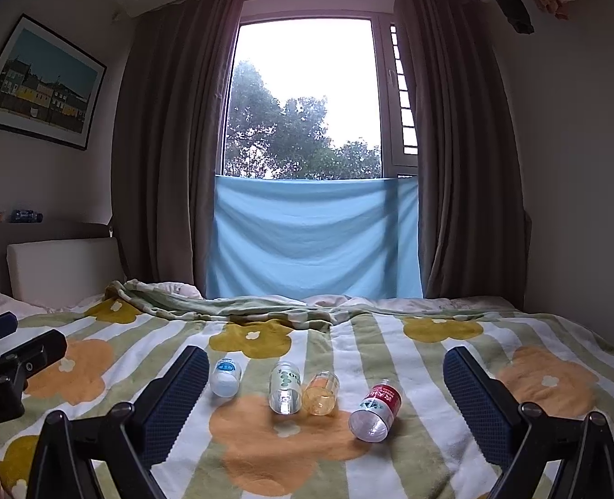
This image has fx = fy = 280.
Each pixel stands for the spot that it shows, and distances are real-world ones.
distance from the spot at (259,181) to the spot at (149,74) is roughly ninety-three centimetres
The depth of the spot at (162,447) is six centimetres.
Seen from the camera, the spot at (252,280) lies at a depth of one hundred thirty-eight centimetres.
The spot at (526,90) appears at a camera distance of eighty-eight centimetres.
